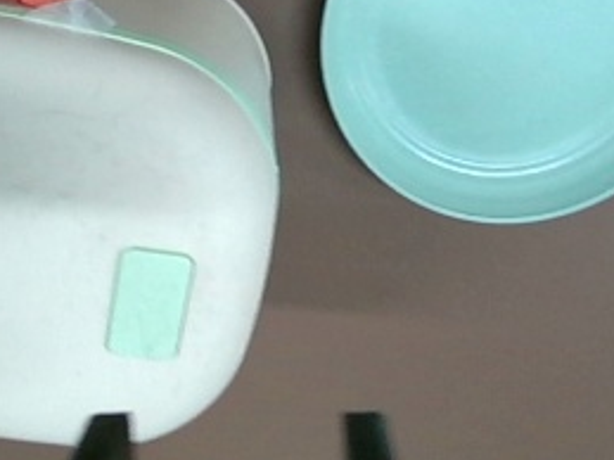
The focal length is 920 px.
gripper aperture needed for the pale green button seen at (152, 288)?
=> Close to 2.5 centimeters.
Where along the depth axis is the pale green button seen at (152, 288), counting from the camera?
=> It's roughly 31.3 centimeters from the lens.
